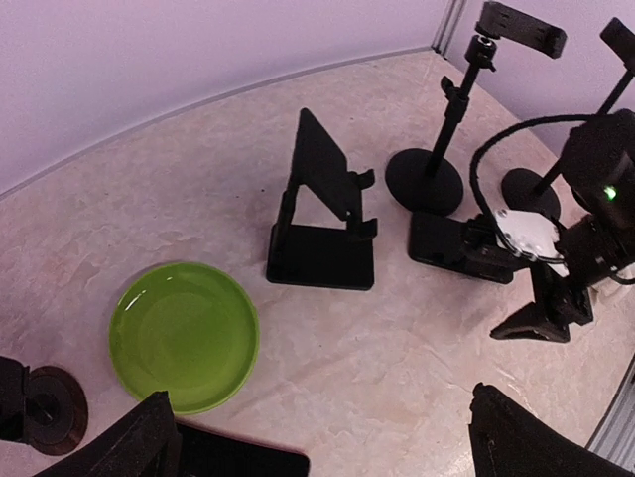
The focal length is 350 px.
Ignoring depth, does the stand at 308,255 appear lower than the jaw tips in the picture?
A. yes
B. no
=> B
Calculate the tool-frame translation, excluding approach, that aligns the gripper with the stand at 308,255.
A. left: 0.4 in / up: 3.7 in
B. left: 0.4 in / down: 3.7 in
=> B
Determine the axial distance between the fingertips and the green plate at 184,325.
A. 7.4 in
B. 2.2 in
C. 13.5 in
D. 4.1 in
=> A
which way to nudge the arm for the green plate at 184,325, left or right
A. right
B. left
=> B
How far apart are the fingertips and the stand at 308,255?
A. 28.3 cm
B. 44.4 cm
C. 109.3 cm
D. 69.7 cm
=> A
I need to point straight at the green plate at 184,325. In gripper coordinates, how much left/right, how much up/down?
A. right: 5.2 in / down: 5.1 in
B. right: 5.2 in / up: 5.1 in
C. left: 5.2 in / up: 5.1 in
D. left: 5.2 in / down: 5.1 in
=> D
